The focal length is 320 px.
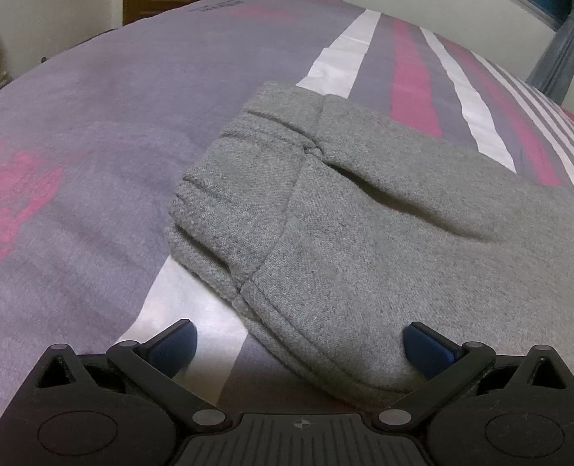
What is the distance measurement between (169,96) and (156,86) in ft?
0.086

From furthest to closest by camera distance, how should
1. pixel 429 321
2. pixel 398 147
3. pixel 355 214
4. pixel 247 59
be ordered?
pixel 247 59 > pixel 398 147 > pixel 355 214 > pixel 429 321

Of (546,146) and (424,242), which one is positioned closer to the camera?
(424,242)

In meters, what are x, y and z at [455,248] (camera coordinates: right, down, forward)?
(0.094, 0.008, 0.160)

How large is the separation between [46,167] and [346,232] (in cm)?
18.9

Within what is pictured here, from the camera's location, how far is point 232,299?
12.9 cm

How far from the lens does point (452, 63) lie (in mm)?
545

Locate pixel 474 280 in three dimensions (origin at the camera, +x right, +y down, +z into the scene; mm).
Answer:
(100, 24, 148)

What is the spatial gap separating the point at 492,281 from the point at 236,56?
1.059 ft

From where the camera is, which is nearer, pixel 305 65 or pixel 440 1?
pixel 305 65

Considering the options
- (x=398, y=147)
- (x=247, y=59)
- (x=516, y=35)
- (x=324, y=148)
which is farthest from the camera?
(x=516, y=35)

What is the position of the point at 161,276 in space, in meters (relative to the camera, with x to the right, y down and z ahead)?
(-0.056, 0.019, 0.134)

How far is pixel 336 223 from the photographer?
14.3cm

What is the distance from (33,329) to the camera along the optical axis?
3.95 inches

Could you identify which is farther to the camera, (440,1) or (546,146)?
(440,1)

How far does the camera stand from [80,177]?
0.526 feet

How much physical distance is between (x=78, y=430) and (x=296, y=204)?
4.77 inches

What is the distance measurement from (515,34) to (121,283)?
82.60 inches

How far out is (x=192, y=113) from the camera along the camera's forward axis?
220 mm

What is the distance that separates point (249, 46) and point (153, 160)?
244 millimetres

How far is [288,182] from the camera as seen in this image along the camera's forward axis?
0.151 m

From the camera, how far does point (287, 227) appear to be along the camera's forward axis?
13.4 centimetres

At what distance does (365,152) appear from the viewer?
184 millimetres
